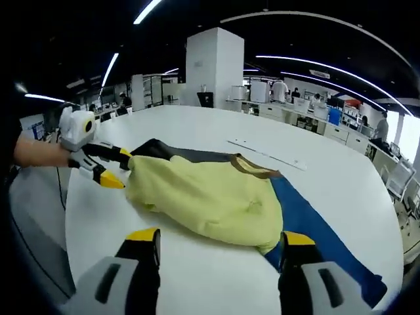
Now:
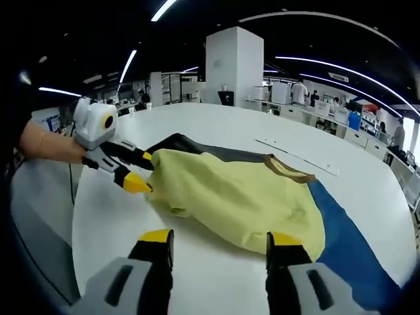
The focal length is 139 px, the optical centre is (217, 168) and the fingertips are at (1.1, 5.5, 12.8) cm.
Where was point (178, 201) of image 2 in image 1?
[149, 198]
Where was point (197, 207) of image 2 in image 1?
[165, 203]
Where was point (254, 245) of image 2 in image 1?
[210, 232]
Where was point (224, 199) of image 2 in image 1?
[189, 196]
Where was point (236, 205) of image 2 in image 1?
[200, 200]
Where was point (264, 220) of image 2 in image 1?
[224, 212]
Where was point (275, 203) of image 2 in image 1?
[235, 198]
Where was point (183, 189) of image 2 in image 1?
[152, 188]
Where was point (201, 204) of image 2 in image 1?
[169, 201]
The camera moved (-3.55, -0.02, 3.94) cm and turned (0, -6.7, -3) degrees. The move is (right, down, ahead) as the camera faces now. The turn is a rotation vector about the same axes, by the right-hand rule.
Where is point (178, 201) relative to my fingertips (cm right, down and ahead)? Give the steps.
In image 1: (149, 198)
Lens distortion: too large to triangulate
Depth ≈ 17.9 cm
Right of the camera ≈ -5.4 cm
Down from the camera ≈ 4.5 cm
From the fingertips = (right, down, depth) - fingertips = (-5.4, 4.5, 17.9) - (1.1, 5.5, 12.8) = (-6.5, -1.0, 5.1) cm
If I closed now, would that point be between the fingertips? no
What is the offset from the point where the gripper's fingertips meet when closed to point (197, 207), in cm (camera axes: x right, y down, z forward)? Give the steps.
In image 1: (165, 203)
Lens distortion: too large to triangulate
Depth ≈ 16.8 cm
Right of the camera ≈ -2.6 cm
Down from the camera ≈ 5.0 cm
From the fingertips = (right, down, depth) - fingertips = (-2.6, 5.0, 16.8) - (1.1, 5.5, 12.8) = (-3.7, -0.5, 4.0) cm
If I closed now, would that point be between the fingertips? no
